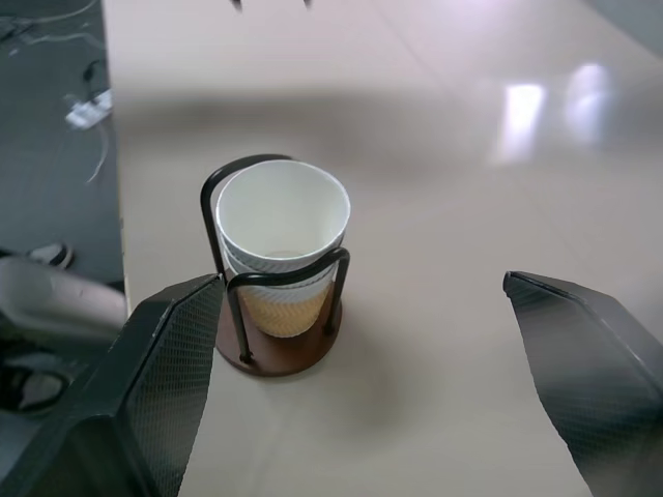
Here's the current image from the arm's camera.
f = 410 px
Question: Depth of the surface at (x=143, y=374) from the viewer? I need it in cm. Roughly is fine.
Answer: 6 cm

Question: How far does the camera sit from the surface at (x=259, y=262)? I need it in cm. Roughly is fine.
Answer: 21 cm

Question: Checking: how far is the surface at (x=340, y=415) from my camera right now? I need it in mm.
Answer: 283 mm

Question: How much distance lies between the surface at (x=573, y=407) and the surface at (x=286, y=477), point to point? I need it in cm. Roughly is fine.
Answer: 23 cm

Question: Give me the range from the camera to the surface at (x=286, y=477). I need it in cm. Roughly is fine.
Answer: 26 cm

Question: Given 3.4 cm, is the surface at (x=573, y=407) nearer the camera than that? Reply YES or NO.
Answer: NO

